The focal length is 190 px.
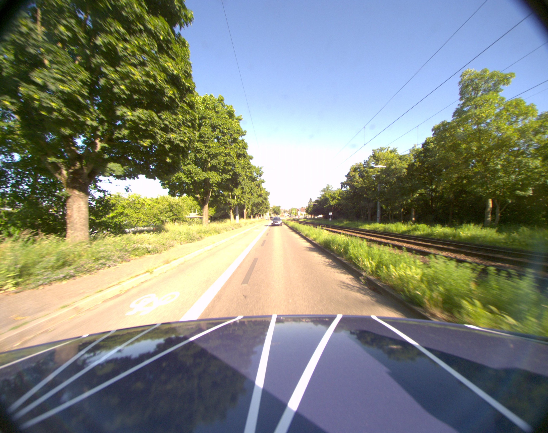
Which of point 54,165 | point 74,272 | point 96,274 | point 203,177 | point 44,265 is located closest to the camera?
point 44,265

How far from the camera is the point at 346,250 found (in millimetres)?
6834

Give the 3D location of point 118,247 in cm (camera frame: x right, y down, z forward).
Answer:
(-595, 111, 731)

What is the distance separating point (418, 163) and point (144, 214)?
56.2 m

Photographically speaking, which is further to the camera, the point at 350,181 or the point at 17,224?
the point at 350,181

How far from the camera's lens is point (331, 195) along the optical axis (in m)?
69.1

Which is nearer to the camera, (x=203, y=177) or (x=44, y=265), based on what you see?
(x=44, y=265)

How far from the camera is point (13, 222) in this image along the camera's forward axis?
8.19m

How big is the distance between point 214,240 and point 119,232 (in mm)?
6454

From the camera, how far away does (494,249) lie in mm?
8534

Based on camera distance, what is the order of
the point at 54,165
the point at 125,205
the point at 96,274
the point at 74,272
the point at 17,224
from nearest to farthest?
the point at 74,272 < the point at 96,274 < the point at 54,165 < the point at 17,224 < the point at 125,205

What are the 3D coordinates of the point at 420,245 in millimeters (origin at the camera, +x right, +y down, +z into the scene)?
(7438, 1377, 9842)

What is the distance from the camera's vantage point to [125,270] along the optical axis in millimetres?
5980

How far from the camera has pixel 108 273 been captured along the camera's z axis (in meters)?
5.72

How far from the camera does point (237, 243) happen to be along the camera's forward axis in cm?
1309

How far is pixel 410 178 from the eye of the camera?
27.5m

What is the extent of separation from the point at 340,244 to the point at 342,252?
3.25ft

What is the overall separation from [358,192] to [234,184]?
97.2 feet

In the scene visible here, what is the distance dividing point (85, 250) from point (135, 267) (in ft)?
5.66

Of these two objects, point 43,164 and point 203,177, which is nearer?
point 43,164

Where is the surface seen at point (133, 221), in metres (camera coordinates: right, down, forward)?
(-33.53, 0.54, 45.62)

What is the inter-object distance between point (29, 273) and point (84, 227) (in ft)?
7.74

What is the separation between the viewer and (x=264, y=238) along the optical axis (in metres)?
14.9
